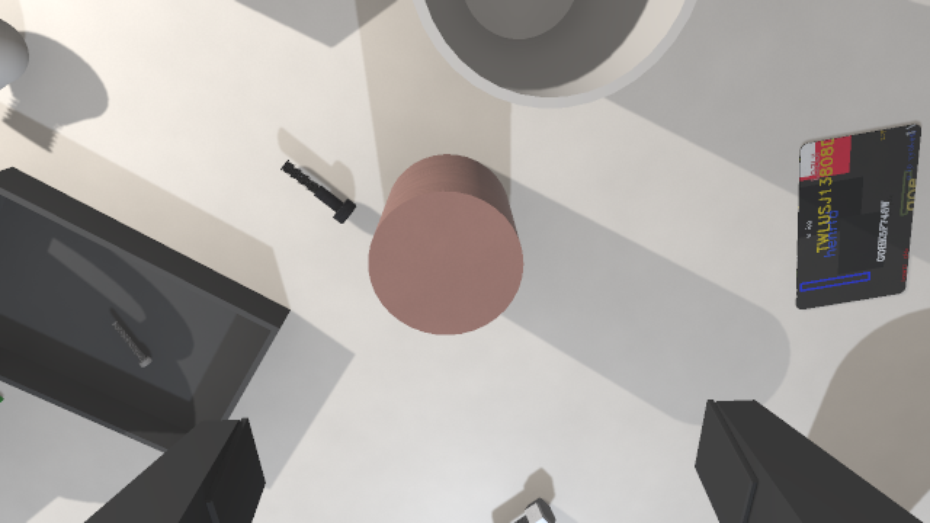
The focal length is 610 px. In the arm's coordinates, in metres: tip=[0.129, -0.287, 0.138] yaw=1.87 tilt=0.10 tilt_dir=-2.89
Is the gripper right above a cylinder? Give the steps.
Cylinder: at (446, 247)
Going straight down, the gripper lands at: (468, 241)
Offset right in the image ≈ -0.008 m
Offset up in the image ≈ -0.002 m
Image right, in the arm's axes = (cos(yaw), sin(yaw)) = (cos(1.87), sin(1.87)) = (-0.295, 0.956)
Image up, in the arm's axes = (-sin(yaw), cos(yaw)) = (-0.956, -0.295)
Move = offset right × image right + offset up × image up = -0.008 × (-0.295, 0.956) + (-0.002) × (-0.956, -0.295) = (0.004, -0.007) m
Goal = tip + move = (0.129, -0.287) + (0.004, -0.007) = (0.133, -0.294) m
Length of the move = √(0.004² + (-0.007)²) = 0.008 m
Lined up (within 0.02 m)? 0.008 < 0.02, so yes
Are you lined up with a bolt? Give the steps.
Bolt: at (321, 193)
Going straight down, the gripper lands at: (468, 241)
Offset right in the image ≈ -0.065 m
Offset up in the image ≈ 0.005 m
Image right, in the arm's axes = (cos(yaw), sin(yaw)) = (cos(1.87), sin(1.87)) = (-0.295, 0.956)
Image up, in the arm's axes = (-sin(yaw), cos(yaw)) = (-0.956, -0.295)
Move = offset right × image right + offset up × image up = -0.065 × (-0.295, 0.956) + 0.005 × (-0.956, -0.295) = (0.014, -0.064) m
Goal = tip + move = (0.129, -0.287) + (0.014, -0.064) = (0.143, -0.351) m
Length of the move = √(0.014² + (-0.064)²) = 0.066 m
Lined up (within 0.02 m)? 0.066 ≥ 0.02, so no
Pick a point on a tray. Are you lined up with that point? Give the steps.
Tray: at (102, 289)
Going straight down, the gripper lands at: (468, 241)
Offset right in the image ≈ -0.180 m
Offset up in the image ≈ -0.040 m
Image right, in the arm's axes = (cos(yaw), sin(yaw)) = (cos(1.87), sin(1.87)) = (-0.295, 0.956)
Image up, in the arm's axes = (-sin(yaw), cos(yaw)) = (-0.956, -0.295)
Move = offset right × image right + offset up × image up = -0.180 × (-0.295, 0.956) + (-0.040) × (-0.956, -0.295) = (0.091, -0.160) m
Goal = tip + move = (0.129, -0.287) + (0.091, -0.160) = (0.220, -0.447) m
Length of the move = √(0.091² + (-0.160)²) = 0.184 m
Lined up (within 0.02 m)? 0.184 ≥ 0.02, so no
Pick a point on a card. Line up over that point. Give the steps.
Card: at (856, 215)
Going straight down, the gripper lands at: (468, 241)
Offset right in the image ≈ 0.187 m
Offset up in the image ≈ -0.018 m (measured parallel to the ground, though from here the point appears above the landing spot)
Image right, in the arm's axes = (cos(yaw), sin(yaw)) = (cos(1.87), sin(1.87)) = (-0.295, 0.956)
Image up, in the arm's axes = (-sin(yaw), cos(yaw)) = (-0.956, -0.295)
Move = offset right × image right + offset up × image up = 0.187 × (-0.295, 0.956) + (-0.018) × (-0.956, -0.295) = (-0.038, 0.184) m
Goal = tip + move = (0.129, -0.287) + (-0.038, 0.184) = (0.091, -0.103) m
Length of the move = √((-0.038)² + 0.184²) = 0.188 m
Lined up already (within 0.02 m)? 0.188 ≥ 0.02, so no
